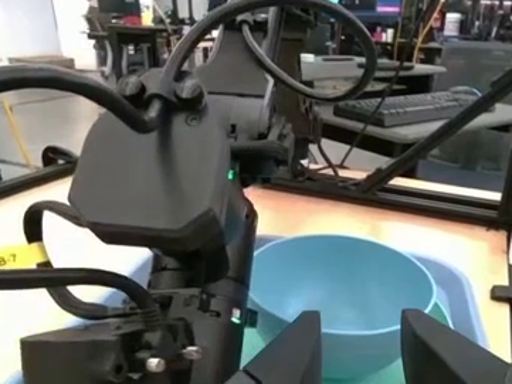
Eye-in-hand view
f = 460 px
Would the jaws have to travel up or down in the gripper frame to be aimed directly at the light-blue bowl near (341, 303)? down
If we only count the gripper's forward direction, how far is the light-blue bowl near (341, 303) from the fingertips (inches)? 9.9
